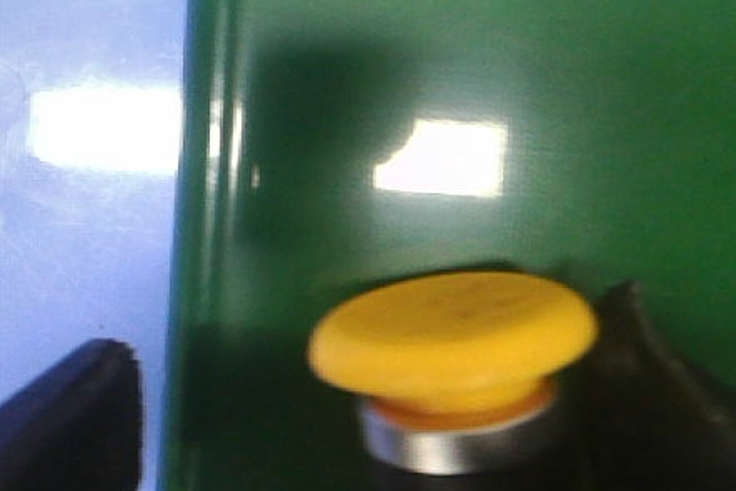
Grasp planning: width of the small orange-capped button located at (453, 348)? 4.0 centimeters.
How far back from the lens is the small orange-capped button located at (453, 348)? 10.7 centimeters.
